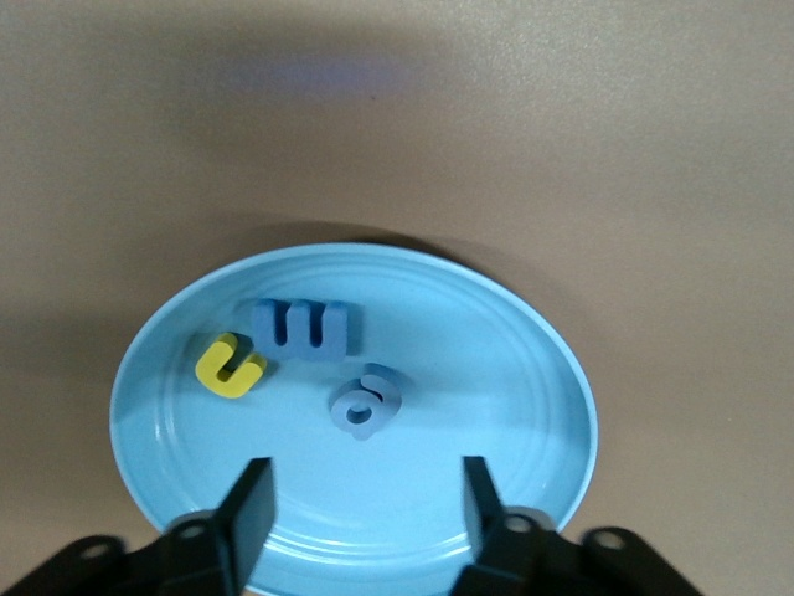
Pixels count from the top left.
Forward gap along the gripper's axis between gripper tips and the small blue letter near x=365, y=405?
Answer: 4.8 centimetres
